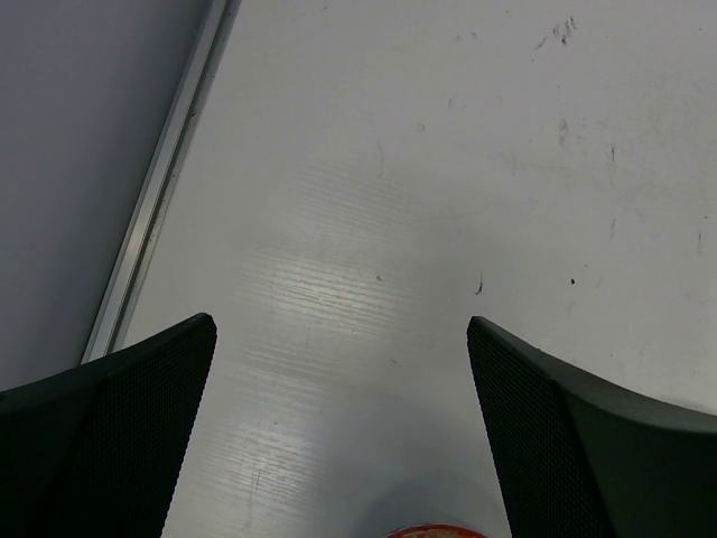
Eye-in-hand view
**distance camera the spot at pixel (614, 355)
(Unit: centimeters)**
Around 29.3 centimetres

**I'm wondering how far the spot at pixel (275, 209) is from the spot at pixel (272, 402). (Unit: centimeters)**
Around 13.0 centimetres

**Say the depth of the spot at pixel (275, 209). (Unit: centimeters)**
Around 30.4 centimetres

